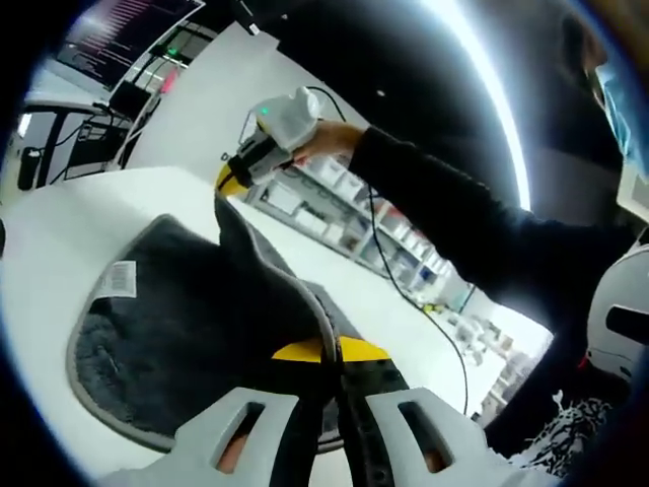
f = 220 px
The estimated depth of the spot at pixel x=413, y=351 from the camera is 42 cm.
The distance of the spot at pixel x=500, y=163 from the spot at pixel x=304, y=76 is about 300 cm.
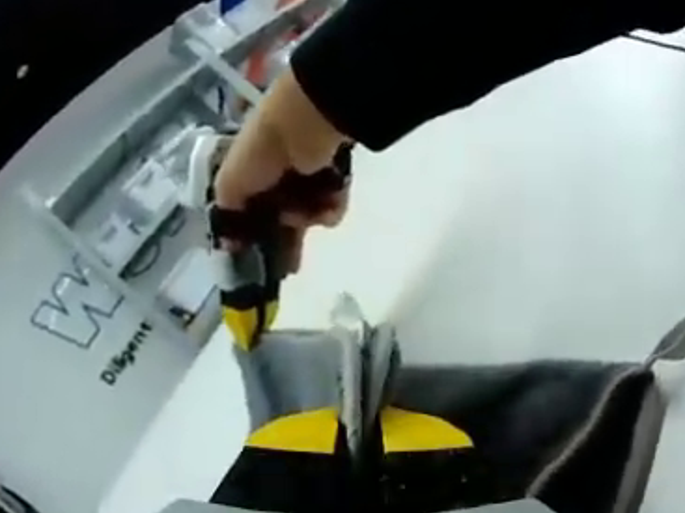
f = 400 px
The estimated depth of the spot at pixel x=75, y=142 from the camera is 240 cm.
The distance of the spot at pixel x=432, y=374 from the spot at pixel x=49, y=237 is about 288 cm.
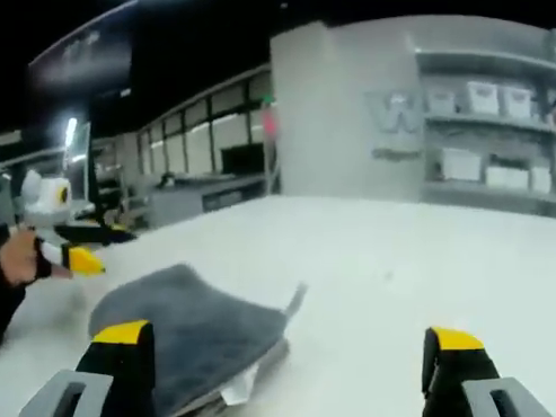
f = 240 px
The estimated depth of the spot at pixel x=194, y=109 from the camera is 441 cm.
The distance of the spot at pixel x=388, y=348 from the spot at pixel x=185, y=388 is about 19 cm.
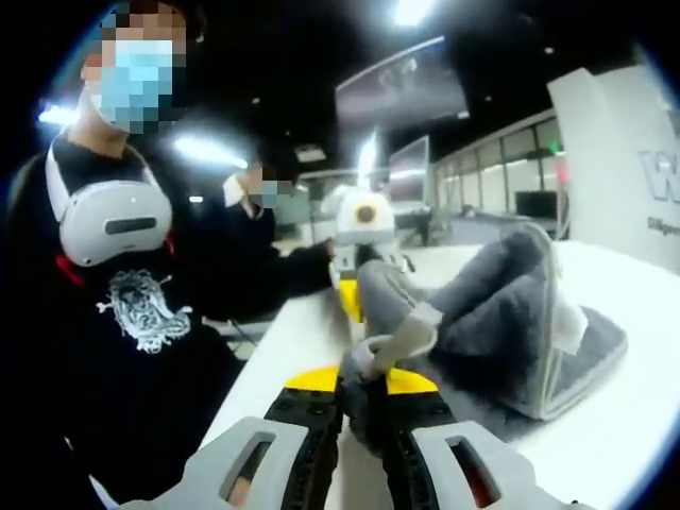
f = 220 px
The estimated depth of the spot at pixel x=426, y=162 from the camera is 64 cm.
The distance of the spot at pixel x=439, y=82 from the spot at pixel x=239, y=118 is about 297 cm.
